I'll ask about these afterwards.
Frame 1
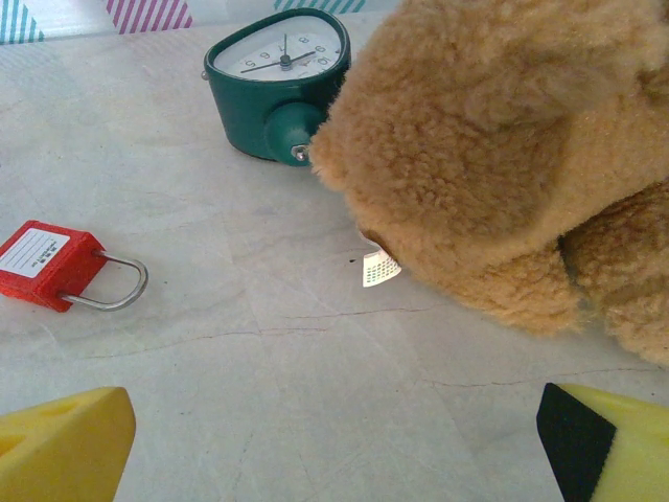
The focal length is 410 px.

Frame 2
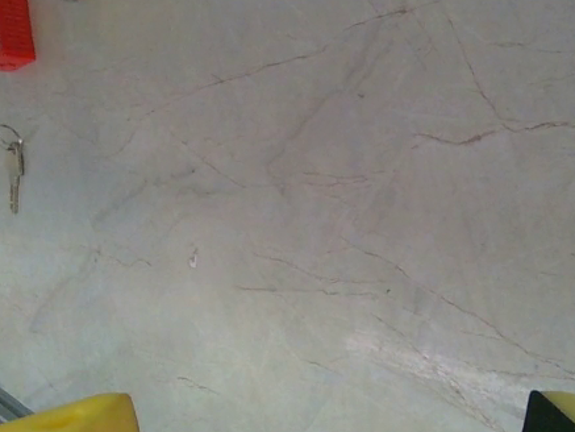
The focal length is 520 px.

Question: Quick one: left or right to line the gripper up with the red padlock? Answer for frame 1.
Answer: left

